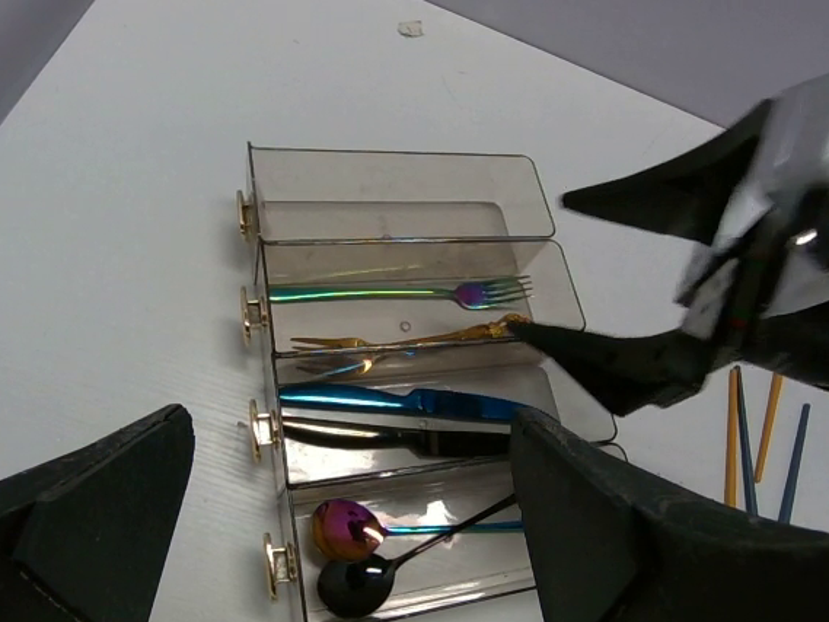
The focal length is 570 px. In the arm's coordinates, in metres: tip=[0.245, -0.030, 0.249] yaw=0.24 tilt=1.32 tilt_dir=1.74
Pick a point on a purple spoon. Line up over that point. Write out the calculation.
Purple spoon: at (341, 528)
Where the gripper would land: (263, 533)
Offset right in the image ≈ 0.045 m
Offset up in the image ≈ 0.001 m
Image right, in the arm's axes = (cos(yaw), sin(yaw)) = (cos(0.24), sin(0.24)) = (0.971, 0.238)
Image up, in the arm's axes = (-sin(yaw), cos(yaw)) = (-0.238, 0.971)
Move = offset right × image right + offset up × image up = 0.045 × (0.971, 0.238) + 0.001 × (-0.238, 0.971) = (0.043, 0.012) m
New position = tip + move = (0.245, -0.030) + (0.043, 0.012) = (0.288, -0.018) m
Distance to move = √(0.043² + 0.012²) = 0.045 m
Lined up already (within 0.02 m)? 0.045 ≥ 0.02, so no
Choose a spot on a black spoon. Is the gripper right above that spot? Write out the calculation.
Black spoon: at (348, 586)
Where the gripper would land: (263, 533)
Offset right in the image ≈ 0.051 m
Offset up in the image ≈ -0.031 m
Image right, in the arm's axes = (cos(yaw), sin(yaw)) = (cos(0.24), sin(0.24)) = (0.971, 0.238)
Image up, in the arm's axes = (-sin(yaw), cos(yaw)) = (-0.238, 0.971)
Move = offset right × image right + offset up × image up = 0.051 × (0.971, 0.238) + (-0.031) × (-0.238, 0.971) = (0.057, -0.018) m
New position = tip + move = (0.245, -0.030) + (0.057, -0.018) = (0.302, -0.048) m
Distance to move = √(0.057² + (-0.018)²) = 0.060 m
Lined up (within 0.02 m)? 0.060 ≥ 0.02, so no
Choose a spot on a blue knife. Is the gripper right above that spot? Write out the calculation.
Blue knife: at (395, 401)
Where the gripper would land: (263, 533)
Offset right in the image ≈ 0.087 m
Offset up in the image ≈ 0.095 m
Image right, in the arm's axes = (cos(yaw), sin(yaw)) = (cos(0.24), sin(0.24)) = (0.971, 0.238)
Image up, in the arm's axes = (-sin(yaw), cos(yaw)) = (-0.238, 0.971)
Move = offset right × image right + offset up × image up = 0.087 × (0.971, 0.238) + 0.095 × (-0.238, 0.971) = (0.062, 0.113) m
New position = tip + move = (0.245, -0.030) + (0.062, 0.113) = (0.307, 0.083) m
Distance to move = √(0.062² + 0.113²) = 0.129 m
Lined up (within 0.02 m)? 0.129 ≥ 0.02, so no
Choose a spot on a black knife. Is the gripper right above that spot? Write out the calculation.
Black knife: at (373, 434)
Where the gripper would land: (263, 533)
Offset right in the image ≈ 0.071 m
Offset up in the image ≈ 0.069 m
Image right, in the arm's axes = (cos(yaw), sin(yaw)) = (cos(0.24), sin(0.24)) = (0.971, 0.238)
Image up, in the arm's axes = (-sin(yaw), cos(yaw)) = (-0.238, 0.971)
Move = offset right × image right + offset up × image up = 0.071 × (0.971, 0.238) + 0.069 × (-0.238, 0.971) = (0.053, 0.084) m
New position = tip + move = (0.245, -0.030) + (0.053, 0.084) = (0.298, 0.054) m
Distance to move = √(0.053² + 0.084²) = 0.099 m
Lined up (within 0.02 m)? 0.099 ≥ 0.02, so no
